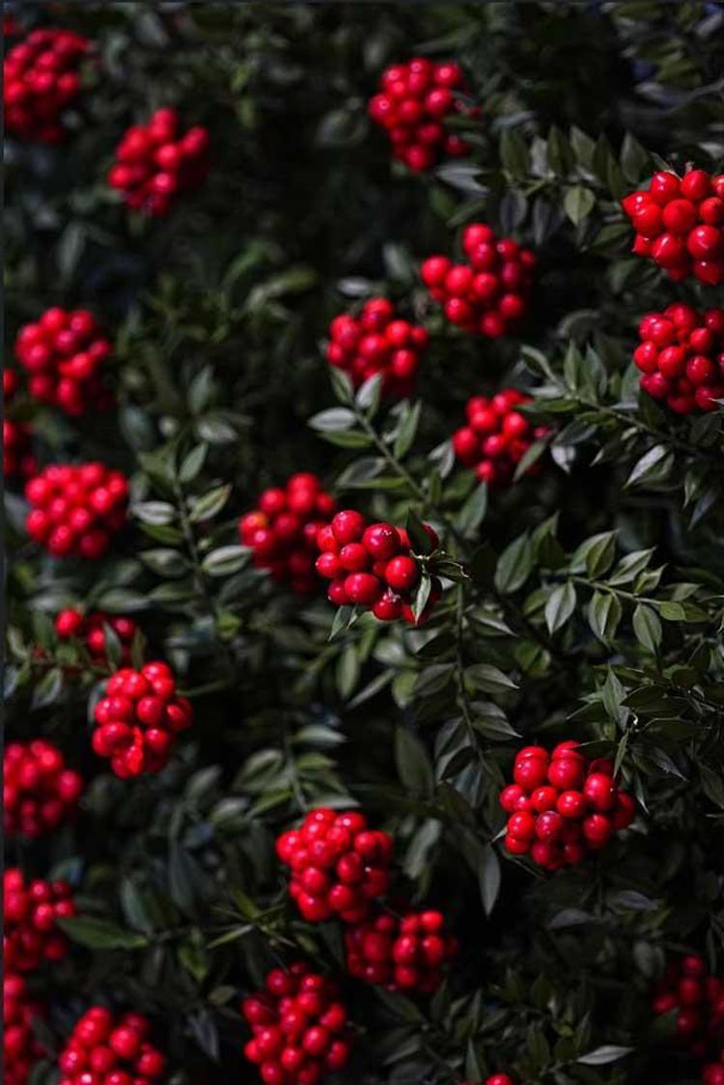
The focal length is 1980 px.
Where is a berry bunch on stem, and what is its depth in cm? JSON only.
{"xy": [563, 805], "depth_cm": 58.7}
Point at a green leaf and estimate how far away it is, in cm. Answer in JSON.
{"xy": [101, 934], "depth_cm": 68.3}
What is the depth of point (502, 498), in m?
0.69
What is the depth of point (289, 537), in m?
0.69
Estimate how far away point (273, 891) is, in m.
0.68
